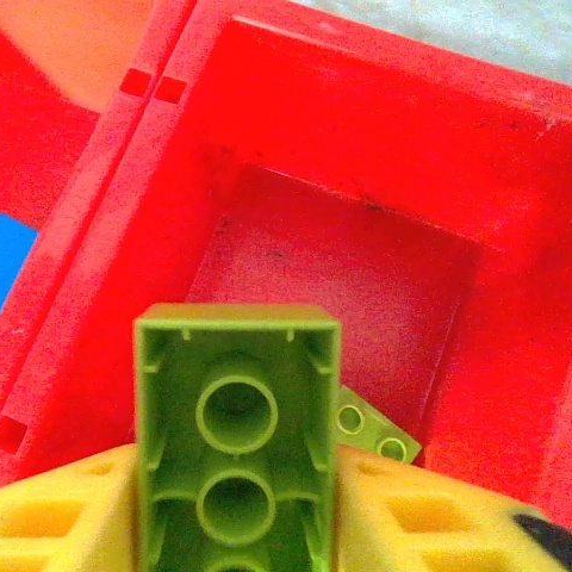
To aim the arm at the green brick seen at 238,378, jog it 0 centimeters right and 3 centimeters up.
